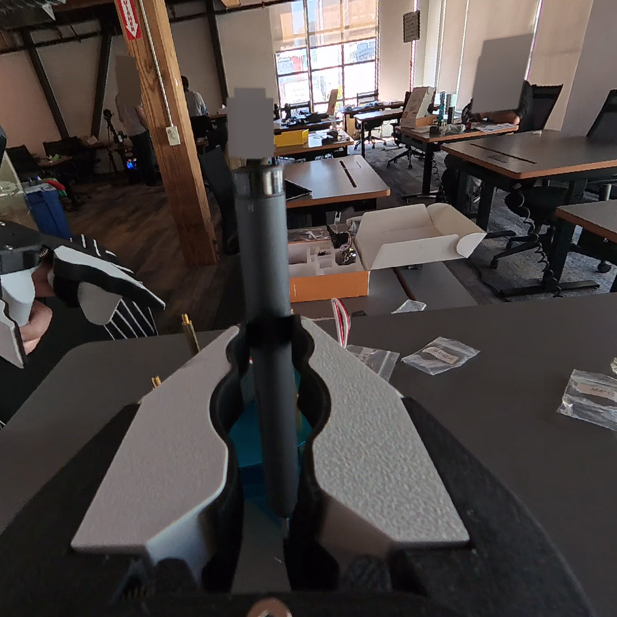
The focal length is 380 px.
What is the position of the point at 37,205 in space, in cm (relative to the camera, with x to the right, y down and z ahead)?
(-260.4, -95.4, 358.9)

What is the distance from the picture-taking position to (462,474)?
0.075 metres

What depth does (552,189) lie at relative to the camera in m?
2.414

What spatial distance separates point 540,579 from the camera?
0.187 feet

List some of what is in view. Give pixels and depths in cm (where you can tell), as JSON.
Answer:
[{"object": "blue assembly", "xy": [244, 449]}, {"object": "dark grey cylindrical screwdriver", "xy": [266, 275], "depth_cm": 13.2}]

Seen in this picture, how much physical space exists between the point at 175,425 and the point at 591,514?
250mm

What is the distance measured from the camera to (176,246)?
4140mm

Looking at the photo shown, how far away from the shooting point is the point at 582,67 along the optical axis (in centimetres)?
471.2

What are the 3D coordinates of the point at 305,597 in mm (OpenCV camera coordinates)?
(-1, 40, 48)

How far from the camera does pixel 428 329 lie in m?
0.403

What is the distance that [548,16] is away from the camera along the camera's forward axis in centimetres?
530.9

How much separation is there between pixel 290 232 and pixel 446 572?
75.24 inches

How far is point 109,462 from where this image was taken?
0.071m
